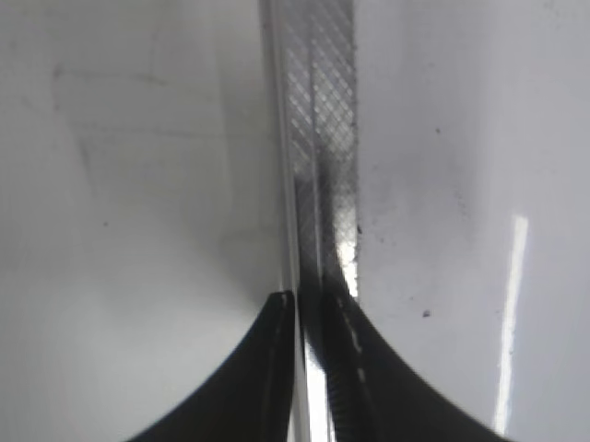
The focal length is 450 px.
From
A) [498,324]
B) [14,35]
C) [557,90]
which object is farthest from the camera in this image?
[498,324]

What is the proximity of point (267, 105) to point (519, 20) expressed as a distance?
63 millimetres

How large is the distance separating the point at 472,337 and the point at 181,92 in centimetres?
10.8

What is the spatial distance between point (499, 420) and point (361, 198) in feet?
0.316

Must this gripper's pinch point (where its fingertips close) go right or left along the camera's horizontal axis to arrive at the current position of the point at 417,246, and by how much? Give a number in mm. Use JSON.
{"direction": "right", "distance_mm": 31}

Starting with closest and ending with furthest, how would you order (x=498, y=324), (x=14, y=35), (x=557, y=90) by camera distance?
1. (x=14, y=35)
2. (x=557, y=90)
3. (x=498, y=324)

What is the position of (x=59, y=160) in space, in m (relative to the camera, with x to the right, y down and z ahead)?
(-0.053, -0.010, 0.104)

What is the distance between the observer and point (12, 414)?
0.123 m

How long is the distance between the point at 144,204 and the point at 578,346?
0.139 metres

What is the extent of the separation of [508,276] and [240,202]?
81 mm

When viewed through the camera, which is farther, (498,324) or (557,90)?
(498,324)

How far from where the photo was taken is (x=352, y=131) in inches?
4.22

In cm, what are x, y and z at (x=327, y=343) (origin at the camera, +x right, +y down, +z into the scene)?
(0.8, 3.3, 10.9)

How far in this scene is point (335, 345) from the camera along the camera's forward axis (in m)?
0.097

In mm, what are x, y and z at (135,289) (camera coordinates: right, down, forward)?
(-41, 21, 117)

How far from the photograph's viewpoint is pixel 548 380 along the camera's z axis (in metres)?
0.149

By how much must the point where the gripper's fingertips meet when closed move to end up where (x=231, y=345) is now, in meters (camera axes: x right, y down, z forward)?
(-0.020, 0.007, 0.006)

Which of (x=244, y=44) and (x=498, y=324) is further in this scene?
(x=498, y=324)

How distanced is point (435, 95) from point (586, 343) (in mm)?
99

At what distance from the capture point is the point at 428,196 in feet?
0.385

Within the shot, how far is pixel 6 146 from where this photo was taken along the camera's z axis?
0.101 metres

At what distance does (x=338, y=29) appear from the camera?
9.9cm

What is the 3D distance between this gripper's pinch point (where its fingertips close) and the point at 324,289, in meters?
0.013

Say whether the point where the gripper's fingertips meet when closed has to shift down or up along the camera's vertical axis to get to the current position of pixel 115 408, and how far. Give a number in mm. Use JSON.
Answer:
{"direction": "down", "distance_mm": 25}

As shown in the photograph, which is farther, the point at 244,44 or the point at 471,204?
the point at 471,204

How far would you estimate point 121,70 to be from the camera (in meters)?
0.099

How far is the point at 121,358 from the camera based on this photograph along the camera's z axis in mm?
123
